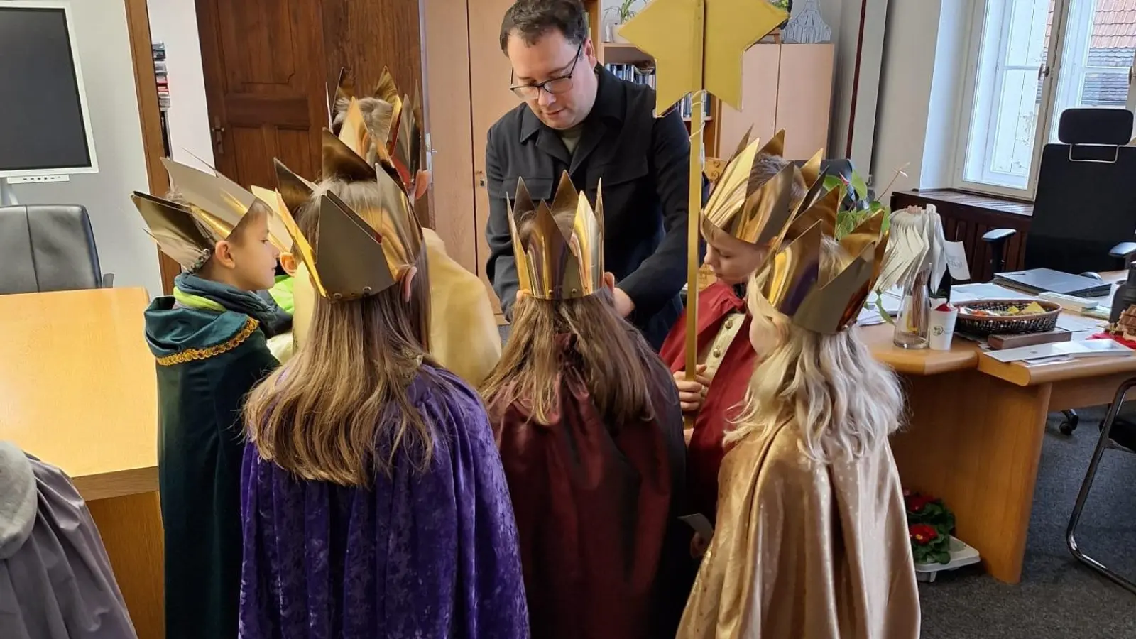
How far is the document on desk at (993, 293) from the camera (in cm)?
256.4
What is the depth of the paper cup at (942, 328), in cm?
208.0
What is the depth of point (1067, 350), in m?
2.088
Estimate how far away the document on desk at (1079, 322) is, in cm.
233.4
